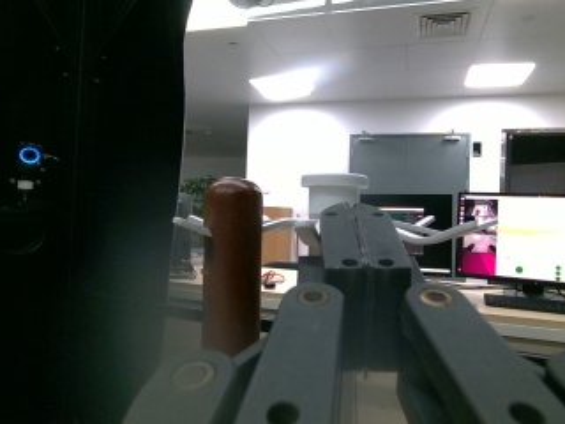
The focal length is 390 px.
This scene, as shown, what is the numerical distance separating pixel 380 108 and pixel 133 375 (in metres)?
3.988

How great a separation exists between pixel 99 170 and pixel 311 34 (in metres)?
2.481

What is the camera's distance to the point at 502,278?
56.57 inches

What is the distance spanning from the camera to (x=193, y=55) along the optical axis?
3.857 meters

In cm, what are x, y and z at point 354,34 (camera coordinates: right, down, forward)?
(61.0, -150.2, 318.9)

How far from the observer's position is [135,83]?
1366mm

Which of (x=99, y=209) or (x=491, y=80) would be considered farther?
(x=491, y=80)

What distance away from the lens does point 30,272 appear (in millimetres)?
1367

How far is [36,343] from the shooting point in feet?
4.528

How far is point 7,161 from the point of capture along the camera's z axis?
1.312 metres

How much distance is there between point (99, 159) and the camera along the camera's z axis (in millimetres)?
1393

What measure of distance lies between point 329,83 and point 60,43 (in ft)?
10.601

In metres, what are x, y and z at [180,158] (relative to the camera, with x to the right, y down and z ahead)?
(-0.333, -0.179, 1.310)

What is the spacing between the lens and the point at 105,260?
1.364 meters

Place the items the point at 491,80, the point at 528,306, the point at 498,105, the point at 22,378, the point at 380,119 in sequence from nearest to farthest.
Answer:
1. the point at 528,306
2. the point at 22,378
3. the point at 491,80
4. the point at 498,105
5. the point at 380,119

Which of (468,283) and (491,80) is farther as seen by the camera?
(491,80)

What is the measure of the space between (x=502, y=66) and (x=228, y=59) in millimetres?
2623
